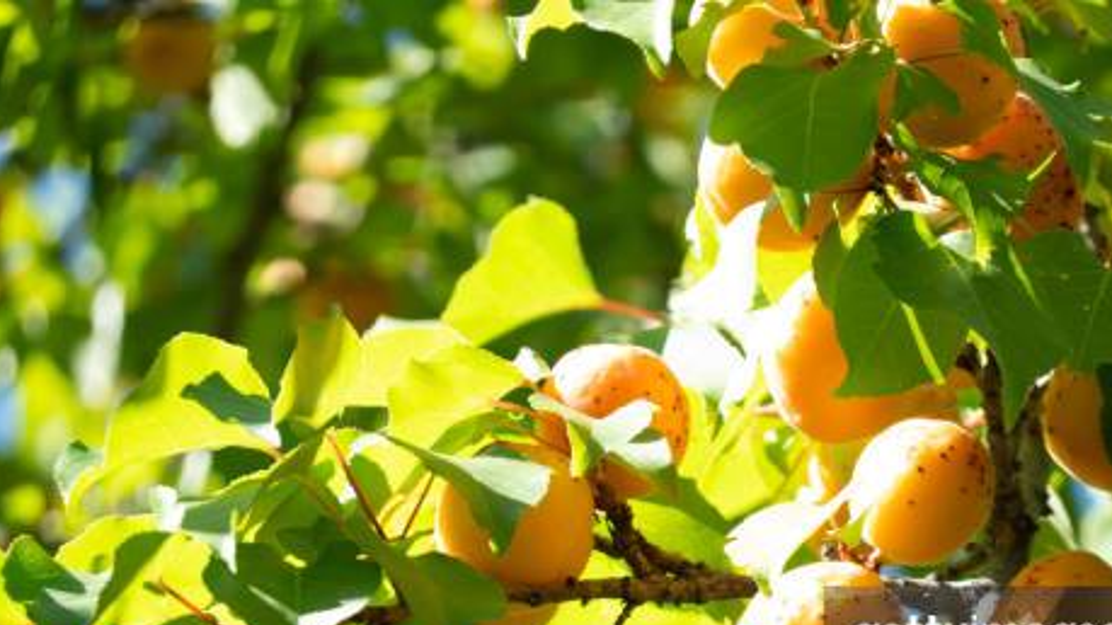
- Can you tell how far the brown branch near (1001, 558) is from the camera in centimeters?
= 86.1
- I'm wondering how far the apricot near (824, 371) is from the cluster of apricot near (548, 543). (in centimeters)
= 8.7
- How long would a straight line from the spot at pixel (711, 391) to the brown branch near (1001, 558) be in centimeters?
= 9.3
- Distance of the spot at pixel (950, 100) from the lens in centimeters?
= 79.1
